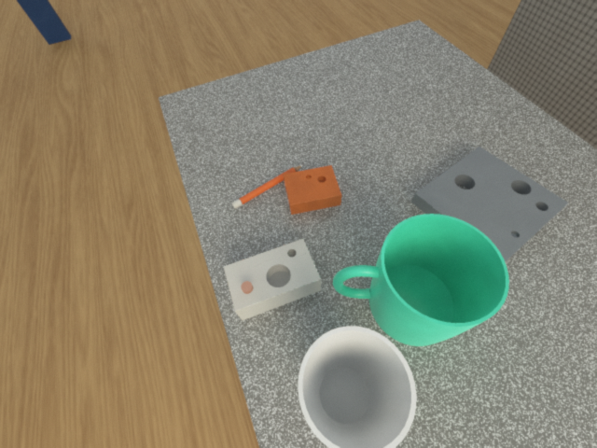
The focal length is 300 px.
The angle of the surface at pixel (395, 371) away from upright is 6°.
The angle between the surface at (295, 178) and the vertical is 90°.
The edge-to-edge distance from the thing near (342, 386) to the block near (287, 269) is 72 millimeters.
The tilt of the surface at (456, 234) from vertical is 0°.
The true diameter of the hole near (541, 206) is 14 millimeters.
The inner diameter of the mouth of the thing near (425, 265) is 93 millimeters.
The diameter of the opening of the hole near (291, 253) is 10 millimeters.
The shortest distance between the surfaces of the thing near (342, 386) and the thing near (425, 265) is 32 millimeters.
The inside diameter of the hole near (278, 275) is 26 millimeters.
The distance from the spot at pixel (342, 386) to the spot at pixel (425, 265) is 156 millimeters.
